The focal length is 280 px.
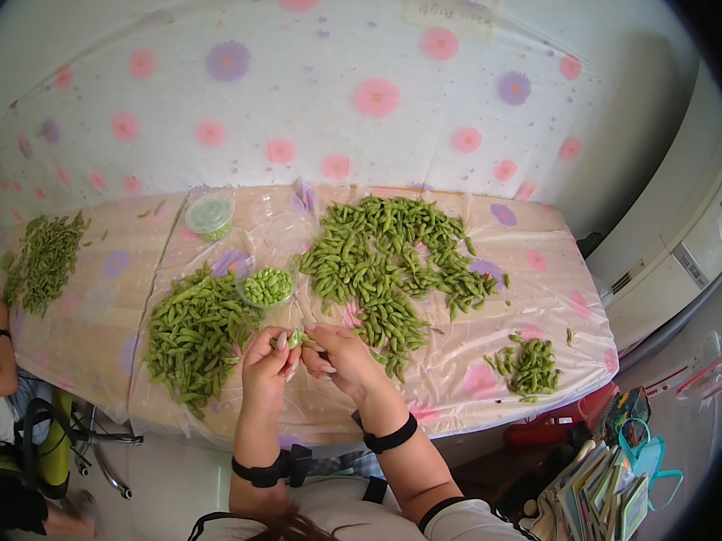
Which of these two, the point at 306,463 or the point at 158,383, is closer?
the point at 306,463

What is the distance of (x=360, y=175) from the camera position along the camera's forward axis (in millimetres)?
690

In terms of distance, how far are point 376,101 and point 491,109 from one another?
279mm

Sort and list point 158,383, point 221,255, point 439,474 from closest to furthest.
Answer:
point 439,474 → point 158,383 → point 221,255

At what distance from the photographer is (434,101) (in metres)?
0.52

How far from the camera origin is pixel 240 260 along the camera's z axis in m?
0.55

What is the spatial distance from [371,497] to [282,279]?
1.364 ft

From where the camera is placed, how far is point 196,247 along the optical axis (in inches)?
21.56

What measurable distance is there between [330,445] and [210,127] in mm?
701

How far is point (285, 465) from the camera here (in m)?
0.30

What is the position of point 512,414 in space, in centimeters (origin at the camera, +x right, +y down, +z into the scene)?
(30.3, 27.9, 43.1)

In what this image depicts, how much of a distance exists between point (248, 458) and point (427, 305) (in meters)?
0.42

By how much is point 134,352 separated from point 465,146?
901 millimetres

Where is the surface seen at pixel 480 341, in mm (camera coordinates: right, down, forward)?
(242, 142, 511)

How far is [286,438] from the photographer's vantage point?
383 mm

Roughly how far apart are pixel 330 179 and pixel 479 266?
0.43 m

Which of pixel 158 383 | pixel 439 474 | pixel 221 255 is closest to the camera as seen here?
pixel 439 474

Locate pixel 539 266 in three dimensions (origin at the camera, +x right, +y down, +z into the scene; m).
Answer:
(0.492, -0.010, 0.648)

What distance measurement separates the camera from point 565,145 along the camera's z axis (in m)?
0.60

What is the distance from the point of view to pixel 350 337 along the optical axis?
327 millimetres

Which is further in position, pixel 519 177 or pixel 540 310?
pixel 519 177

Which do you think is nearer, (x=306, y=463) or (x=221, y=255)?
(x=306, y=463)

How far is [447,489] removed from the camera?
28.0 centimetres
